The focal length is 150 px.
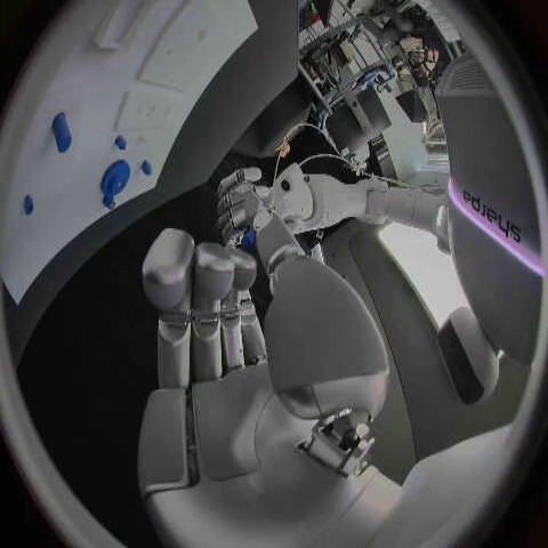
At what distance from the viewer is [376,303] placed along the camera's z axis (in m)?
1.514

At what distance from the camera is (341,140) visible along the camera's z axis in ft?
3.068

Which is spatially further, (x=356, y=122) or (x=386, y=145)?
(x=386, y=145)

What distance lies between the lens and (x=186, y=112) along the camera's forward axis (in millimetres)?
216

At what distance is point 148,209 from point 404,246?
7.583 ft

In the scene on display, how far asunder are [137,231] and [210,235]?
513mm

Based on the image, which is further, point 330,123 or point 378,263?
point 378,263

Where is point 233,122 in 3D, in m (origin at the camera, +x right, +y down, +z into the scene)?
(-0.125, -0.416, 0.428)

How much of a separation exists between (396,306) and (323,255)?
152.3cm

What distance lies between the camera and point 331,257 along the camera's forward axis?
8.137 feet

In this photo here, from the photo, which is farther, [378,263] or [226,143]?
[378,263]

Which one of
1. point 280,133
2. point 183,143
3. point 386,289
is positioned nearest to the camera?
point 183,143

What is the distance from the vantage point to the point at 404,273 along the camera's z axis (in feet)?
4.394

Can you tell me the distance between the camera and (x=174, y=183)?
0.416 metres

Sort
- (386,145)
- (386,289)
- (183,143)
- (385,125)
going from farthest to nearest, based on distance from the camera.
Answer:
(386,145)
(386,289)
(385,125)
(183,143)

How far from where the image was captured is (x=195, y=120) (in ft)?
0.874

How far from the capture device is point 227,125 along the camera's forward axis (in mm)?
410

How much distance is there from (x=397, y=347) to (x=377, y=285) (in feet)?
2.231

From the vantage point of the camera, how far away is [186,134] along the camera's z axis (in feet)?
0.918

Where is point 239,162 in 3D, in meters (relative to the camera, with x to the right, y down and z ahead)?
(-0.460, -1.342, 2.086)

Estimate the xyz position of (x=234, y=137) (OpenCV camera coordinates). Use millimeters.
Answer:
(-148, -460, 548)

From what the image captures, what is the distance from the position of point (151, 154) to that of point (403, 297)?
2.040 m

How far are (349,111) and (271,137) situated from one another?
0.683 m
